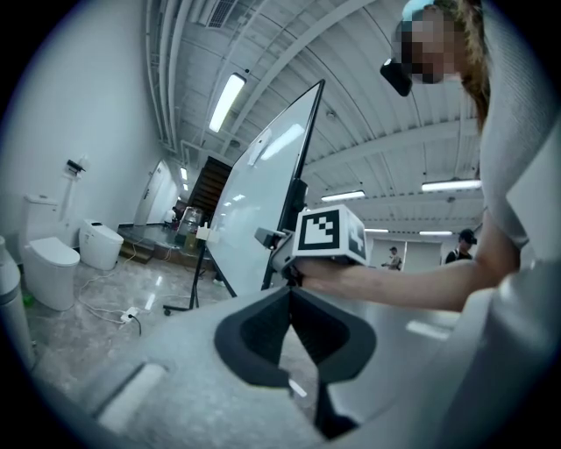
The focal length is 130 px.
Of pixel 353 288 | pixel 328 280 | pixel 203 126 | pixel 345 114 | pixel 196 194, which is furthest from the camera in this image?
pixel 196 194

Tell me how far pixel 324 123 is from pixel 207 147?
2.77 m

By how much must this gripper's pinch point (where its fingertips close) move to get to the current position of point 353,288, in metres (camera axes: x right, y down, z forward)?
(0.065, 0.016, 0.013)

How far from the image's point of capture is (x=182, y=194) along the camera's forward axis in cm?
424.9

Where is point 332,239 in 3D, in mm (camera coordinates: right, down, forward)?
(52, 19, 138)

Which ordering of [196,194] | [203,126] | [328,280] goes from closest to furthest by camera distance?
1. [328,280]
2. [203,126]
3. [196,194]

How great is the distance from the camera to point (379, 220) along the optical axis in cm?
428.8

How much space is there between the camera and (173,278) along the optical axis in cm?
163.2

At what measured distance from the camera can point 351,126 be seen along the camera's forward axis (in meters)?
1.51

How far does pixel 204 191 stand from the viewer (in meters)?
3.62

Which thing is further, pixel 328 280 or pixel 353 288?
pixel 328 280

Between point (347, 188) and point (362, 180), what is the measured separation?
0.51 meters

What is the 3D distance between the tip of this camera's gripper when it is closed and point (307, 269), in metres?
0.06

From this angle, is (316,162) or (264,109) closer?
(264,109)

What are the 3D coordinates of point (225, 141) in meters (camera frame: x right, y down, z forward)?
(-1.221, -1.676, 2.347)

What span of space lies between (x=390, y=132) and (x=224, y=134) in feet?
9.39

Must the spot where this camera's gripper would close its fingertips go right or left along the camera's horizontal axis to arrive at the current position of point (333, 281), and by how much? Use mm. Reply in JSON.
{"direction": "right", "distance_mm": 47}

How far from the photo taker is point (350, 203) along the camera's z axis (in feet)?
12.01

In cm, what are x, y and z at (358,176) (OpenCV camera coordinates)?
(155.2, -98.2, 252.8)

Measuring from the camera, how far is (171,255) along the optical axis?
2151 millimetres

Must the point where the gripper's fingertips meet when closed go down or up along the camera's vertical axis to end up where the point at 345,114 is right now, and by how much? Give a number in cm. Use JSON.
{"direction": "up", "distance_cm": 146.6}

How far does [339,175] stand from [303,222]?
9.850 ft

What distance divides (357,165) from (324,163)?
0.63 m

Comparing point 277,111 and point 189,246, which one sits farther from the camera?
point 189,246

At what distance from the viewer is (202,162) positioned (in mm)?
3252

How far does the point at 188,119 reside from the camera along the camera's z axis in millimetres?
1864

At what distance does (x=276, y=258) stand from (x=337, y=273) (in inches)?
3.26
